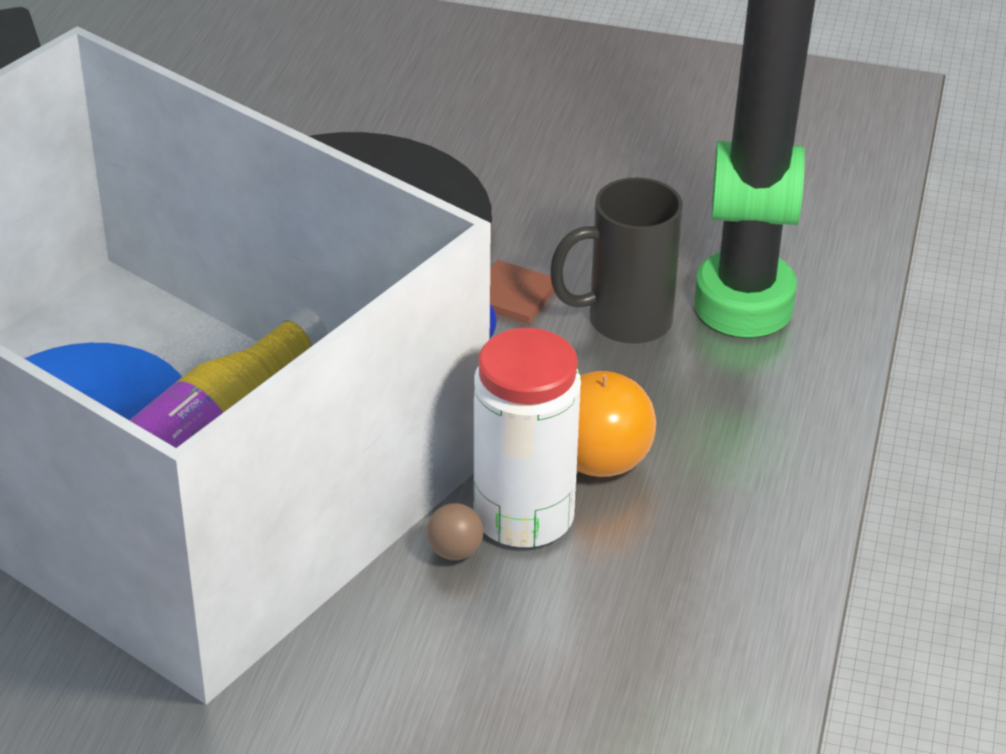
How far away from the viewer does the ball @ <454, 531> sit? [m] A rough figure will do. About 1.5 metres.
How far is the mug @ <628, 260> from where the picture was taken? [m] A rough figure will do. About 1.6 metres.
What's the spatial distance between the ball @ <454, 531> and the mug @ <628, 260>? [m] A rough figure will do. About 0.3 metres.
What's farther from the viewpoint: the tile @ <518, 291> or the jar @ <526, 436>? The tile.
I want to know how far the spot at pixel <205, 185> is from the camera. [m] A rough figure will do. About 1.6 metres.
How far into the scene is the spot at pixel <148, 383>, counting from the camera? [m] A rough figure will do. About 1.6 metres.
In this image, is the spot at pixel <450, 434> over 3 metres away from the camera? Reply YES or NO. NO.
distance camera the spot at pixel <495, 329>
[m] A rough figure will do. About 1.7 metres.
